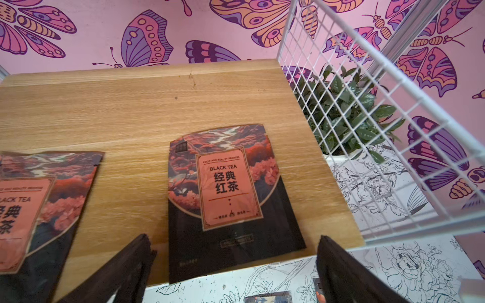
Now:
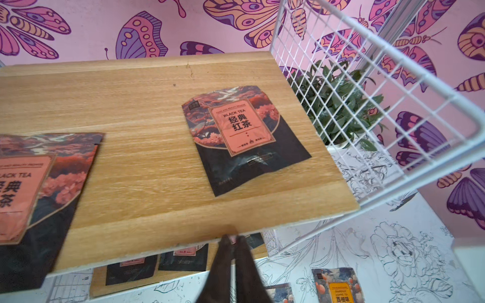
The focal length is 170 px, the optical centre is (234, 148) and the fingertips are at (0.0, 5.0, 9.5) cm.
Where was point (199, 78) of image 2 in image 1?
[201, 90]
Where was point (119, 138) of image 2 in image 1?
[119, 157]
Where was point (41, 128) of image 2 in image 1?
[42, 145]
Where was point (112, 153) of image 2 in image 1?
[111, 174]
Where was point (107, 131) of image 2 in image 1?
[107, 150]
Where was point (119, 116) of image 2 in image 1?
[119, 132]
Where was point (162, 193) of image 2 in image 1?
[159, 220]
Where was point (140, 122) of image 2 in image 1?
[140, 140]
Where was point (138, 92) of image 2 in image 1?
[139, 106]
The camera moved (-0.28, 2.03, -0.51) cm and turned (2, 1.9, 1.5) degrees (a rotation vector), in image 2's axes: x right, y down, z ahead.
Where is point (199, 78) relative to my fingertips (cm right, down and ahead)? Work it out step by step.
Match in image 1: (201, 90)
Lens distortion: small
Without the rotation = (201, 90) rotated by (-2, -1.9, -1.5) degrees = (194, 97)
Disparity in y = 97 - 78 = 19 px
Pixels from centre = 97 - 148 = -51 px
Depth = (focal length × move down - pixels from centre × move ahead) / disparity = (170 × 2.03 - (-51) × (-0.51)) / 19 = (345.1 - 26.01) / 19 = 319.09 / 19 = 16.8 cm
Right of the camera ≈ -3.5 cm
Down from the camera ≈ -6.5 cm
Offset = (right, down, depth) - fingertips = (-3.5, -6.5, 16.8) - (0.0, 5.0, 9.5) = (-3.5, -11.5, 7.3) cm
Between the fingers? no
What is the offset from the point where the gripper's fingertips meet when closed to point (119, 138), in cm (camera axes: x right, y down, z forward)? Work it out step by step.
Match in image 1: (119, 157)
Lens distortion: small
Without the rotation = (119, 157) rotated by (-2, -1.9, -1.5) degrees = (111, 166)
Disparity in y = 166 - 138 = 28 px
Pixels from centre = 166 - 148 = 18 px
Depth = (focal length × move down - pixels from centre × move ahead) / disparity = (170 × 2.03 - 18 × (-0.51)) / 28 = (345.1 - (-9.18)) / 28 = 354.28 / 28 = 12.7 cm
Right of the camera = (x - centre x) × depth / focal length = (119 - 234) × 12.7 / 170 = -8.6 cm
Down from the camera = (y - centre y) × depth / focal length = (138 - 148) × 12.7 / 170 = -0.7 cm
Offset = (right, down, depth) - fingertips = (-8.6, -0.7, 12.7) - (0.0, 5.0, 9.5) = (-8.6, -5.7, 3.2) cm
Between the fingers? no
